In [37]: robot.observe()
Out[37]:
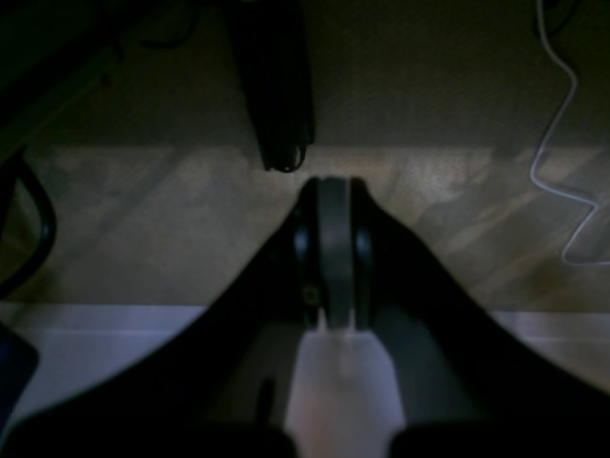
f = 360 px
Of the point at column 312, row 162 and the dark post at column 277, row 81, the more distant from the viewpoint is the point at column 312, row 162.
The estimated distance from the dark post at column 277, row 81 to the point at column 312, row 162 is 7.1 inches.
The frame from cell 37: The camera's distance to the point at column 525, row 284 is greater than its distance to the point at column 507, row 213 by 7.3 inches.
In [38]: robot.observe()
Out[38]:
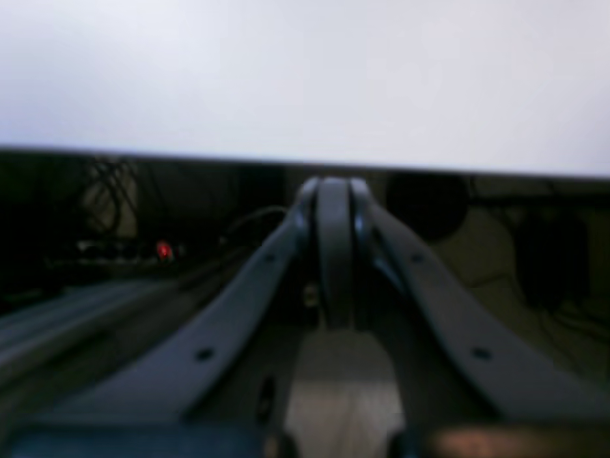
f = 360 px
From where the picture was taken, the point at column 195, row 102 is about 7.4 inches away.
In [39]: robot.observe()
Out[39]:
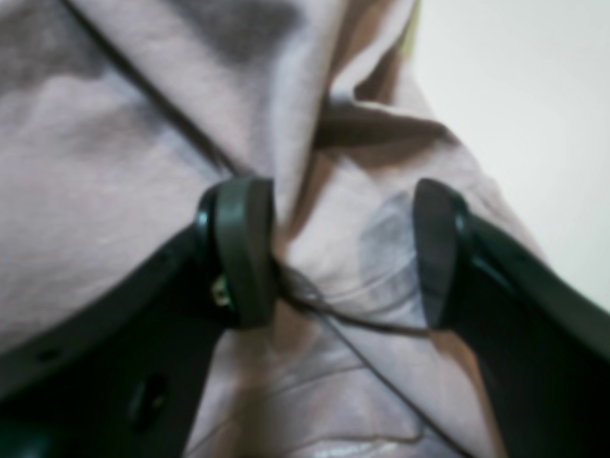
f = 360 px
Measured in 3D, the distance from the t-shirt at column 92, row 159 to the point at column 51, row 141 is 0.6 inches.
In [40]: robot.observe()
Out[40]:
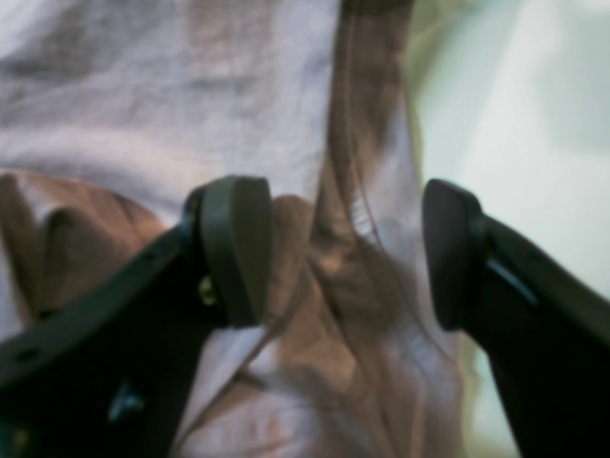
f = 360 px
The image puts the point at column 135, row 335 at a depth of 2.7 inches.
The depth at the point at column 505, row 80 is 4.9 inches.
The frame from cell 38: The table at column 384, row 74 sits 7.3 inches from the camera.
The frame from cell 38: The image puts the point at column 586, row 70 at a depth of 7.2 inches.
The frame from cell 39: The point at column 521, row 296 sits 2.5 inches from the camera.
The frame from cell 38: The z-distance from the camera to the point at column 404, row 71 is 7.3 inches.
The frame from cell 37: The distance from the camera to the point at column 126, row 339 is 45.8 inches.
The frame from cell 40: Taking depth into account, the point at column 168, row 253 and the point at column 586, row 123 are 5.6 inches apart.
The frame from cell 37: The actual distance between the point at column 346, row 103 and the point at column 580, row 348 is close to 43.6 inches.
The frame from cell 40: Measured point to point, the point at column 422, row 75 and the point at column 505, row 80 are 1.2 inches apart.
